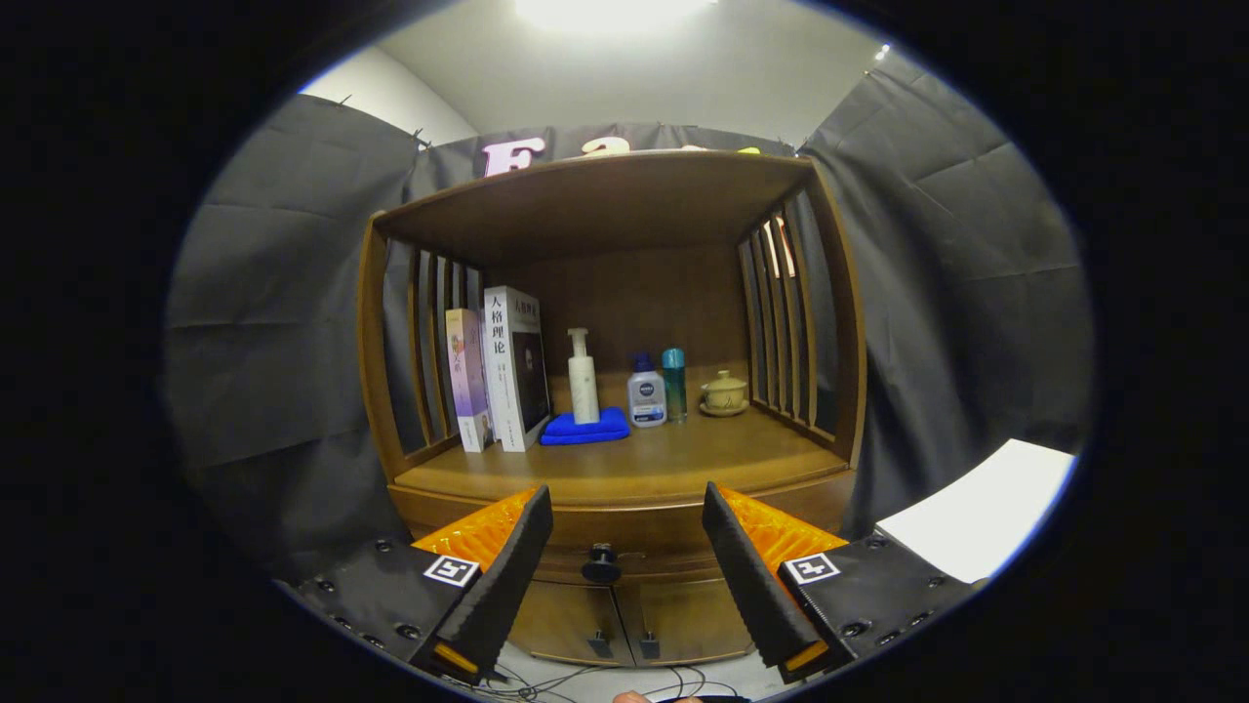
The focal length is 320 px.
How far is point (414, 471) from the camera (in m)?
0.33
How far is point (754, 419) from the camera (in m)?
0.49
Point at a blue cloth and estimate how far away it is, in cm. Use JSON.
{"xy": [566, 433], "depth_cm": 46.0}
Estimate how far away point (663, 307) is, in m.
0.61
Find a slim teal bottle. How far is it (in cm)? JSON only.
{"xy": [674, 357], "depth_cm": 51.4}
